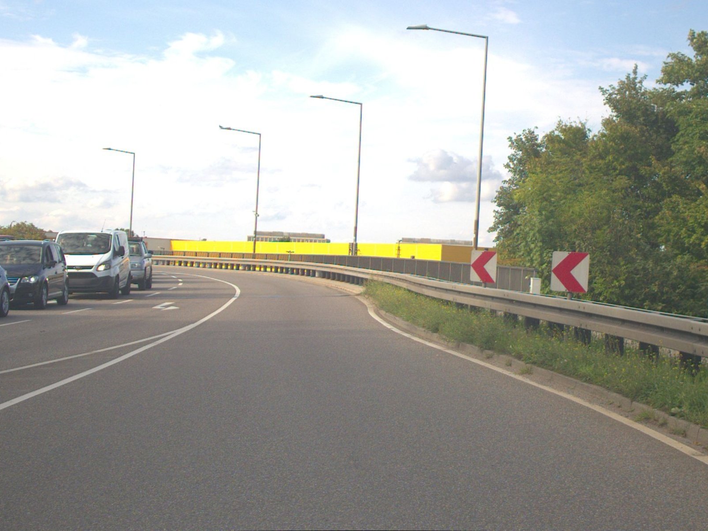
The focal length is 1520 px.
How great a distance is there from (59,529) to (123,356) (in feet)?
39.7

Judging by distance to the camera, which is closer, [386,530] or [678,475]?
[386,530]

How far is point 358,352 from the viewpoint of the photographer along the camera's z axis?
21.0 m

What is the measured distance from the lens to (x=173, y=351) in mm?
21132

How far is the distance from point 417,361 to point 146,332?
742cm

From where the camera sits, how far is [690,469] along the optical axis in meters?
10.4

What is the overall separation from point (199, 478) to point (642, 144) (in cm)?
3681

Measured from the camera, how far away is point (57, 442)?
1143 cm

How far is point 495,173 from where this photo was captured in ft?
163

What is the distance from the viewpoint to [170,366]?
733 inches

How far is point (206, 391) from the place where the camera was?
15.3 meters

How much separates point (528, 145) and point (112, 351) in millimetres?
31765

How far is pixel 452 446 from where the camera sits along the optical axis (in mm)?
11221

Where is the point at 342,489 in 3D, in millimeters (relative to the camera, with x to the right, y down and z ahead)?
(-69, 1363, 9284)

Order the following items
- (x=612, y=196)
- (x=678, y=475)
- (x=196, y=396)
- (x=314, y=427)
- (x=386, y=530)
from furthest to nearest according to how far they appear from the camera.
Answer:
(x=612, y=196) → (x=196, y=396) → (x=314, y=427) → (x=678, y=475) → (x=386, y=530)

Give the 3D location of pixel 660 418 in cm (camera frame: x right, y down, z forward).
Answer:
(261, 130, 1294)

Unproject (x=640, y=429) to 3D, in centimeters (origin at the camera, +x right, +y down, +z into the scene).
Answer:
(239, 136, 1267)

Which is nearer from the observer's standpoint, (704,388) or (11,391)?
(704,388)

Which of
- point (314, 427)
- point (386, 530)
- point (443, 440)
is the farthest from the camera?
point (314, 427)

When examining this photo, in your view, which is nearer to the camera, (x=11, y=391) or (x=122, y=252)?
(x=11, y=391)

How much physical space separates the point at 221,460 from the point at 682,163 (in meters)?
36.4

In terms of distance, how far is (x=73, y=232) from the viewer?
4331 centimetres

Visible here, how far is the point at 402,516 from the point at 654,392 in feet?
18.7
